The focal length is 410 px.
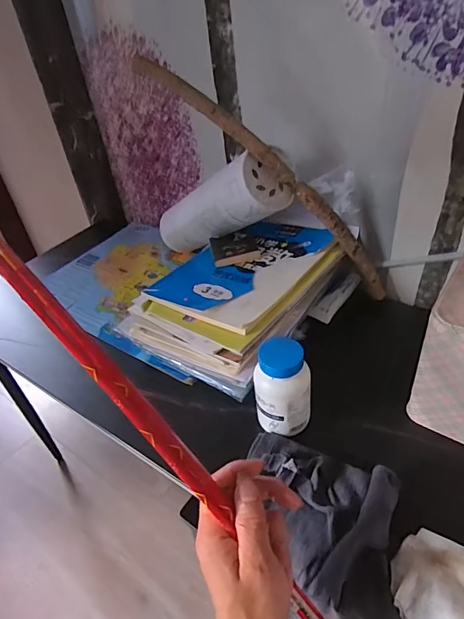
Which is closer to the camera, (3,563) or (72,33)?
(72,33)

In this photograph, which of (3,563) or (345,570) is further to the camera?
(3,563)

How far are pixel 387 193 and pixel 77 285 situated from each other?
539 mm

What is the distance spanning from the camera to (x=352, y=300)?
25.32 inches

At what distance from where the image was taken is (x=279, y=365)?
1.402 feet

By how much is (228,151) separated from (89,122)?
1.110 ft

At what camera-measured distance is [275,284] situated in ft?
1.811

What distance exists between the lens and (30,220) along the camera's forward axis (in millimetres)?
1332

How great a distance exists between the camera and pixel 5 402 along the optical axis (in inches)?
47.36

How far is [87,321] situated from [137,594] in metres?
0.523

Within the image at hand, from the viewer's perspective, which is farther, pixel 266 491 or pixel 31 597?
pixel 31 597

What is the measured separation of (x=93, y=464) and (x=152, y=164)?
717 mm

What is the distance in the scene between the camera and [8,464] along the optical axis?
105.1 centimetres

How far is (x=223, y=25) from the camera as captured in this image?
0.568 meters

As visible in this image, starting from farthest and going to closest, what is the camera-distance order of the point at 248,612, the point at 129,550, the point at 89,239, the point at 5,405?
the point at 5,405 → the point at 89,239 → the point at 129,550 → the point at 248,612

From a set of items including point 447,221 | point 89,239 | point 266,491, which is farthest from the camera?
point 89,239

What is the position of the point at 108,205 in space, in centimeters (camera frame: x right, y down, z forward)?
(-28.6, -24.0, 95.9)

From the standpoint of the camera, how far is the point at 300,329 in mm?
602

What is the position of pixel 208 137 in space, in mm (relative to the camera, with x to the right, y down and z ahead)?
(-40, -289, 698)

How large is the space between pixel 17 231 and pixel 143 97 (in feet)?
2.933

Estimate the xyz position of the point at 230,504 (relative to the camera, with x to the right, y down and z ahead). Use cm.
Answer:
(-0.1, 14.5, 30.9)

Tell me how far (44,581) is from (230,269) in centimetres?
72.3

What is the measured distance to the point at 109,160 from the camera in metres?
0.882
